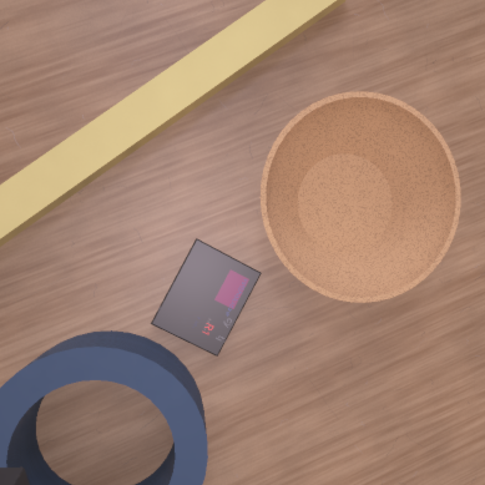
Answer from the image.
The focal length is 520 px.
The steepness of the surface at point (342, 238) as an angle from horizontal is 0 deg.
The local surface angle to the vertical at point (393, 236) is 43 deg.
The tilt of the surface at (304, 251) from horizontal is 50 deg.
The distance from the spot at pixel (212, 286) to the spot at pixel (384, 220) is 109 millimeters.
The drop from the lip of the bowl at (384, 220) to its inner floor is 33 millimeters.
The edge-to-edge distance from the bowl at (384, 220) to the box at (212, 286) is 22 millimeters.
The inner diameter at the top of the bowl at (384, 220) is 105 millimeters.
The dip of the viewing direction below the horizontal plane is 84 deg.
